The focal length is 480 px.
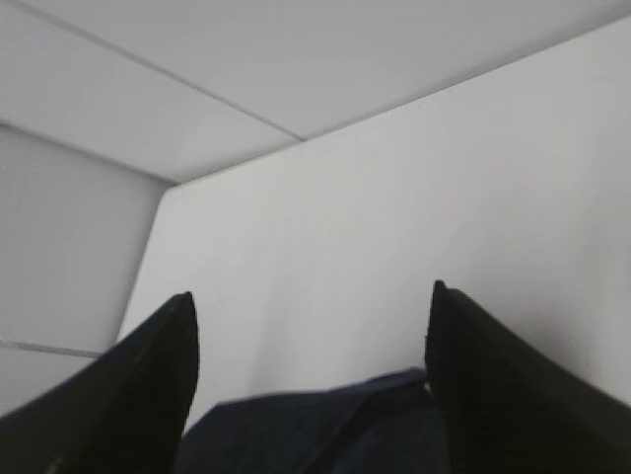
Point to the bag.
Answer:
(325, 426)

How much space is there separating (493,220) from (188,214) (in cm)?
52.8

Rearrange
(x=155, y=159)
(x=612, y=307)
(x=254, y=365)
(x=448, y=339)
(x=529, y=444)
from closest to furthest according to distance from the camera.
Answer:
(x=529, y=444) < (x=448, y=339) < (x=612, y=307) < (x=254, y=365) < (x=155, y=159)

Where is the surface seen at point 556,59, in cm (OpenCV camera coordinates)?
(14.3, -9.5, 29.2)

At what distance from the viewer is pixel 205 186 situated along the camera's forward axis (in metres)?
0.706

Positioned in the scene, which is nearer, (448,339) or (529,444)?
(529,444)

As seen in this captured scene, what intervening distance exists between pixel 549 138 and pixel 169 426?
0.261 m

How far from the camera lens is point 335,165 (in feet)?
1.480

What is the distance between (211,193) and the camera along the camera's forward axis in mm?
682

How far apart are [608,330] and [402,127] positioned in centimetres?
21.4

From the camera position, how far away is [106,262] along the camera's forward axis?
78.5cm

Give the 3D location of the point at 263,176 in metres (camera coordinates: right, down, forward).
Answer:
(-0.063, -0.050, 0.567)

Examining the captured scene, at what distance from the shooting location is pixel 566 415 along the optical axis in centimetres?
6.9

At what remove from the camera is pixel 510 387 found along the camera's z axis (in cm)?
7.8

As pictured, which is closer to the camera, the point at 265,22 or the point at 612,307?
the point at 612,307

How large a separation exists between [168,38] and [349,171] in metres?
0.183

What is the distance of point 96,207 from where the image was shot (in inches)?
30.42

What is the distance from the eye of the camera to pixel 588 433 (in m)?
0.064
